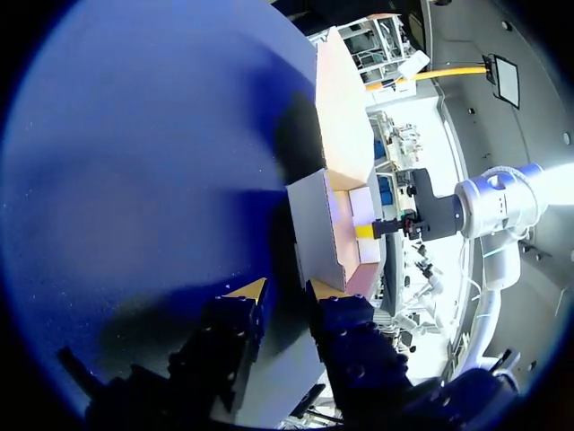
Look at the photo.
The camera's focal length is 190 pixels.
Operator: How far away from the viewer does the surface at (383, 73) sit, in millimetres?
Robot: 2634 millimetres
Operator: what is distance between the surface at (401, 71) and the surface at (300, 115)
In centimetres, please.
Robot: 95.5 centimetres
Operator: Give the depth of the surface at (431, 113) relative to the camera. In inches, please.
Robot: 136.9 inches
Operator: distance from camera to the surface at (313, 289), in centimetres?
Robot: 10.9 centimetres
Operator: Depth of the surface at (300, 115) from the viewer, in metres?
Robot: 0.215 metres
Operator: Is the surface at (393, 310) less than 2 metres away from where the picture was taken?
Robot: yes
